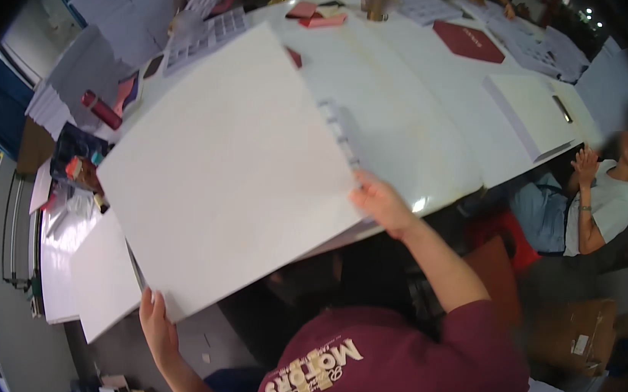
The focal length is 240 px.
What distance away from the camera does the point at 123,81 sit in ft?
2.71

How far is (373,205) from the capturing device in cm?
34.1

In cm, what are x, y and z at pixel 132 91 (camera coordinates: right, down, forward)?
(-88.3, -53.3, 81.0)

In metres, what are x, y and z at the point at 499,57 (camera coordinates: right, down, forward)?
(0.820, -0.647, 0.662)

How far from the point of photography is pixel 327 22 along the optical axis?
2.570 feet

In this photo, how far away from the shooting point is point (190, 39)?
0.84 metres

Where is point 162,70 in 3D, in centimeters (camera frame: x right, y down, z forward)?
(-70.2, -60.3, 81.2)

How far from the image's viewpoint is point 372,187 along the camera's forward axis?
0.35 meters

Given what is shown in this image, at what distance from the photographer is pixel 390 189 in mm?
343

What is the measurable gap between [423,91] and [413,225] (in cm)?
51.7

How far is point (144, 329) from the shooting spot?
0.28 metres

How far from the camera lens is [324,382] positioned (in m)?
0.21

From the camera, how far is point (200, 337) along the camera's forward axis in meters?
1.08
